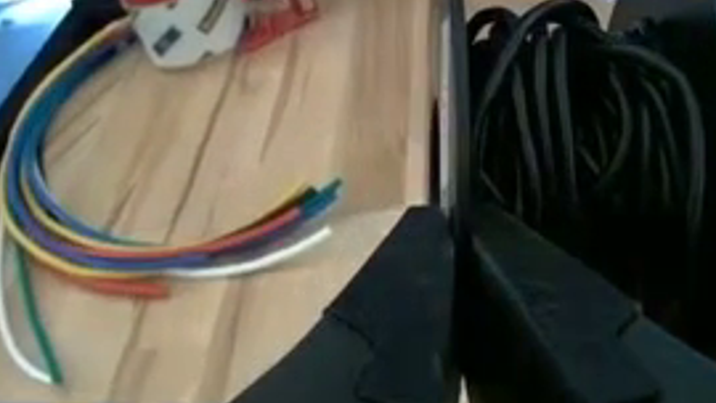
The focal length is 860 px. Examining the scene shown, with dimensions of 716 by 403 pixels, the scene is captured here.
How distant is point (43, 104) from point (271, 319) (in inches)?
11.46

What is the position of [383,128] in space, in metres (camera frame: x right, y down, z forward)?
(0.014, -0.042, 0.489)

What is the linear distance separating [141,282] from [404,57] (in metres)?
0.217

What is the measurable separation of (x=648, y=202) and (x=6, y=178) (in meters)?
0.464

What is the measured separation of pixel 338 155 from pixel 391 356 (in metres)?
0.417

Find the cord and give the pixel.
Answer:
(574, 139)

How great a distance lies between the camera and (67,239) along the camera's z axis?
47.5cm

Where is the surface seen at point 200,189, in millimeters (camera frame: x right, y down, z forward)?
(-90, -8, 493)

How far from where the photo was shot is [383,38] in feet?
1.857

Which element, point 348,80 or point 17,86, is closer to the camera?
point 348,80

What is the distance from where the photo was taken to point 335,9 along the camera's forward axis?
0.620 meters

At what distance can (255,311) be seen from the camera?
15.99 inches

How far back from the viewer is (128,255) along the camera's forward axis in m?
0.447

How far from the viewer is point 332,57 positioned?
566mm

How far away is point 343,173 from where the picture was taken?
46.8cm

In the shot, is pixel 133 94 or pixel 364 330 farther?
pixel 133 94

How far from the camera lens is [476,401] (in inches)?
3.70

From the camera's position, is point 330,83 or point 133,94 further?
point 133,94
